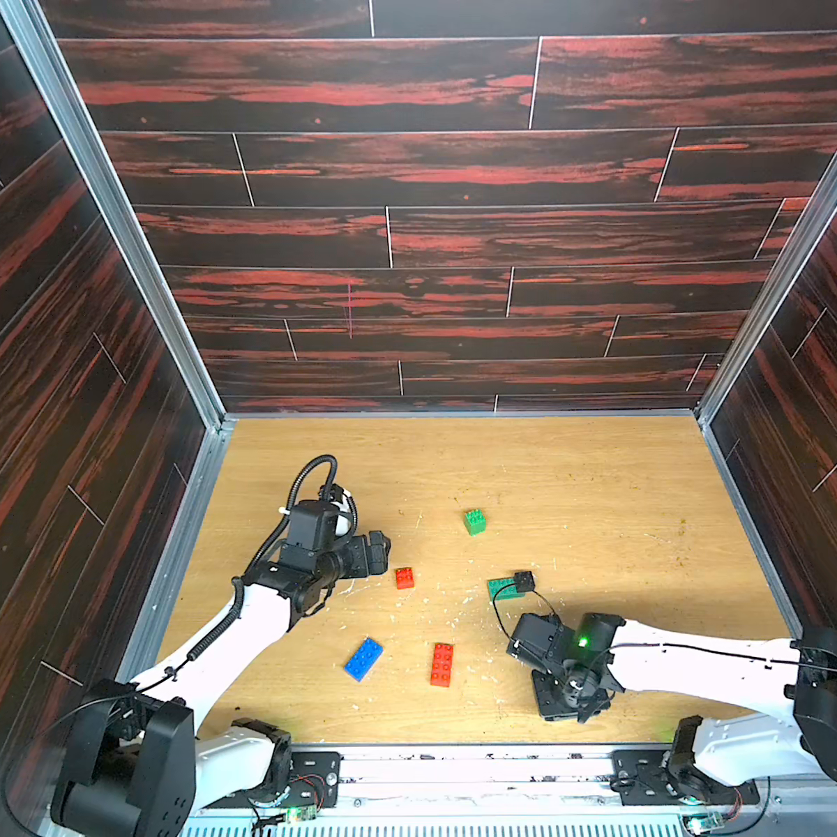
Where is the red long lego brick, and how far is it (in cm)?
(441, 657), 85.6 cm
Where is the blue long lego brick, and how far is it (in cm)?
(366, 655), 84.8 cm
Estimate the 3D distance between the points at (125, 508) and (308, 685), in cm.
45.2
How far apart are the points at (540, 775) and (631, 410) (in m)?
0.807
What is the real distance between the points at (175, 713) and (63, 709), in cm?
50.6
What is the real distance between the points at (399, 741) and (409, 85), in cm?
97.6
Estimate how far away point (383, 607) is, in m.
0.924
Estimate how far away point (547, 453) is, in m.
1.164
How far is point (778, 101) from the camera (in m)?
0.758
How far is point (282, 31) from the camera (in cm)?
68.8
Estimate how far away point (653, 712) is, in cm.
81.2
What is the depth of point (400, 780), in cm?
77.2
